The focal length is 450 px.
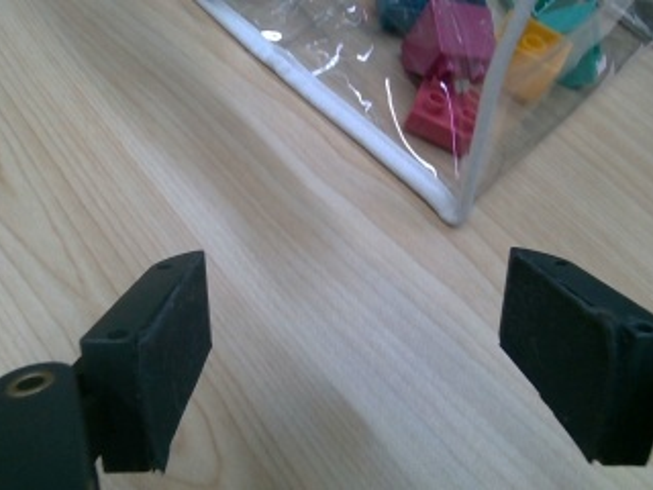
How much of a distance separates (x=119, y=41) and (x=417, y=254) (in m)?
0.151

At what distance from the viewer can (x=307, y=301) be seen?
0.148 metres

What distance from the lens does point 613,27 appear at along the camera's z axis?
0.947 feet

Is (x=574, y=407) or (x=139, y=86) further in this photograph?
(x=139, y=86)

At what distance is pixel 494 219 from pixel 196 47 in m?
0.148

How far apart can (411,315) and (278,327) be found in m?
0.047

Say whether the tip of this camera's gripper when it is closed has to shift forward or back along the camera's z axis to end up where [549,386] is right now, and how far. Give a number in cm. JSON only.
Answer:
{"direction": "back", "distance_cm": 3.0}

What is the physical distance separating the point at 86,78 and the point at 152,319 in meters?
0.144

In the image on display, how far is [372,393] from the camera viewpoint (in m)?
0.139

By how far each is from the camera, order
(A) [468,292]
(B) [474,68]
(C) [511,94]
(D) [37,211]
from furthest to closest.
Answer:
(C) [511,94]
(B) [474,68]
(A) [468,292]
(D) [37,211]

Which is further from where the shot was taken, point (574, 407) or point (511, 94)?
point (511, 94)

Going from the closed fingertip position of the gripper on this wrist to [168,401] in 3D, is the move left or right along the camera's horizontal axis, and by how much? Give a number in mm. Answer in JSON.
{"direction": "left", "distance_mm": 33}

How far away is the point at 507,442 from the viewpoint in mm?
142

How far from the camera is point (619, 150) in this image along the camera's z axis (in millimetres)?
231

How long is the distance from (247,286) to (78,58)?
0.119 m

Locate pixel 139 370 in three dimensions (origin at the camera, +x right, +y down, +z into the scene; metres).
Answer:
(-0.027, 0.018, 0.063)

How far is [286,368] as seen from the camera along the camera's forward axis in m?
0.136

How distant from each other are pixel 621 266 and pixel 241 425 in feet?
0.557

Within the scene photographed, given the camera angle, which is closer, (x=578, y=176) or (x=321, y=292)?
(x=321, y=292)

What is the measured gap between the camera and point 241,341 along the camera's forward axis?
136mm

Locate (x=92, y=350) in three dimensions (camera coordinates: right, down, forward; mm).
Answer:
(-33, 15, 62)

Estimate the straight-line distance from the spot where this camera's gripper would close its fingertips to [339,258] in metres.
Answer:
0.047

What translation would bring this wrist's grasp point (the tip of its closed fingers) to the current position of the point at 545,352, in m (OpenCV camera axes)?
(0.034, 0.014, -0.029)

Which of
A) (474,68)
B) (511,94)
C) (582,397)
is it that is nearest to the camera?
(582,397)

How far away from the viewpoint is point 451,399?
144 mm

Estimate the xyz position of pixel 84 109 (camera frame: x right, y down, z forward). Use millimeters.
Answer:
(-90, -51, 163)

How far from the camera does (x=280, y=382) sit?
0.133 meters
